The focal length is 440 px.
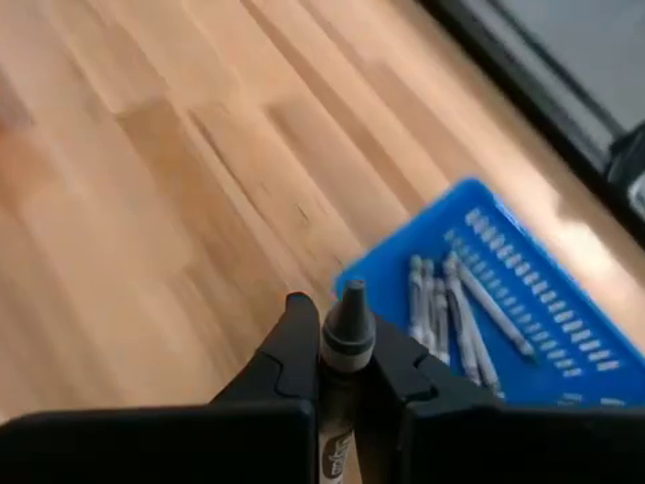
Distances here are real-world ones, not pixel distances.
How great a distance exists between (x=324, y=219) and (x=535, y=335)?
15.3 cm

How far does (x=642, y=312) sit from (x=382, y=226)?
7.86 inches

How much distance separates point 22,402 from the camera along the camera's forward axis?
8.52 inches

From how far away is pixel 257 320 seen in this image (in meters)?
0.260

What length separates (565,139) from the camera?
34.9 cm

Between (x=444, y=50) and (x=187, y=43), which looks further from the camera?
(x=444, y=50)

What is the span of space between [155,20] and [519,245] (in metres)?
0.299

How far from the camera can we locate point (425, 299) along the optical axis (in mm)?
277

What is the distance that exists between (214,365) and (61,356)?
0.083 meters

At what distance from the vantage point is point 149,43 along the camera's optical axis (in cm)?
31.1

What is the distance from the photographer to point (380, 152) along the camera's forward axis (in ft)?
1.057

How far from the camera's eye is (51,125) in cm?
27.2

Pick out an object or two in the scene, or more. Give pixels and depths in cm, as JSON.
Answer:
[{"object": "grey crayon", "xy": [343, 327], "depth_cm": 7.2}]

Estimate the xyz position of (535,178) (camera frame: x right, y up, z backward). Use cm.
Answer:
(16.4, 4.9, -34.5)

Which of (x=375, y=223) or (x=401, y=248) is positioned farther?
(x=375, y=223)

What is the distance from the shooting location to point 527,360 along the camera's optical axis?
28.6 cm

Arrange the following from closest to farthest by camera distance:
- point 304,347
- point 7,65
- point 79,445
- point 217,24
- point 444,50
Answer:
point 79,445 → point 304,347 → point 7,65 → point 217,24 → point 444,50

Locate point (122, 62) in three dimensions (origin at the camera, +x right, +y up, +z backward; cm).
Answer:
(-14.2, 12.8, -30.0)
